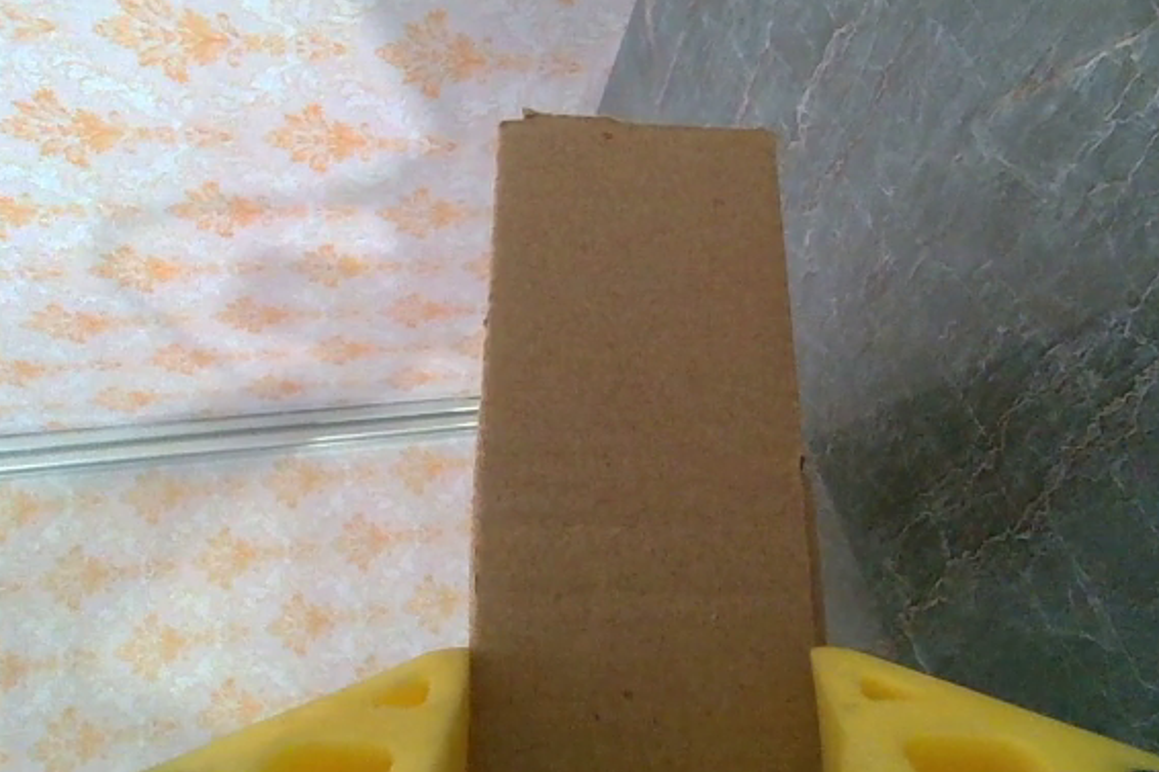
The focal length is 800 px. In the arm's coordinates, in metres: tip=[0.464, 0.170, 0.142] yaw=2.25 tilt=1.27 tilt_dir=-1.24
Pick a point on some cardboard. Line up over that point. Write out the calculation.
Cardboard: pixel (644, 736)
Going straight down, the gripper lands at: (648, 687)
Error right in the image ≈ 0.009 m
Error up in the image ≈ -0.001 m
Image right, in the arm's axes = (cos(yaw), sin(yaw)) = (cos(2.25), sin(2.25)) = (-0.628, 0.778)
Image up, in the arm's axes = (-sin(yaw), cos(yaw)) = (-0.778, -0.628)
Move = error right * image right + error up * image up = 0.009 * (-0.628, 0.778) + (-0.001) * (-0.778, -0.628) = (-0.005, 0.008) m
New position = tip + move = (0.464, 0.170) + (-0.005, 0.008) = (0.459, 0.178) m
Length of the move = sqrt((-0.005)^2 + 0.008^2) = 0.009 m
Lined up before the move (within 0.02 m)? 0.009 < 0.02, so yes
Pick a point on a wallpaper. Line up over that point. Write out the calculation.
Wallpaper: pixel (248, 97)
Going straight down, the gripper lands at: (648, 687)
Error right in the image ≈ -0.394 m
Error up in the image ≈ 0.147 m
Image right, in the arm's axes = (cos(yaw), sin(yaw)) = (cos(2.25), sin(2.25)) = (-0.628, 0.778)
Image up, in the arm's axes = (-sin(yaw), cos(yaw)) = (-0.778, -0.628)
Move = error right * image right + error up * image up = -0.394 * (-0.628, 0.778) + 0.147 * (-0.778, -0.628) = (0.133, -0.399) m
New position = tip + move = (0.464, 0.170) + (0.133, -0.399) = (0.597, -0.229) m
Length of the move = sqrt(0.133^2 + (-0.399)^2) = 0.421 m
Lined up before the move (within 0.02 m)? 0.421 >= 0.02, so no
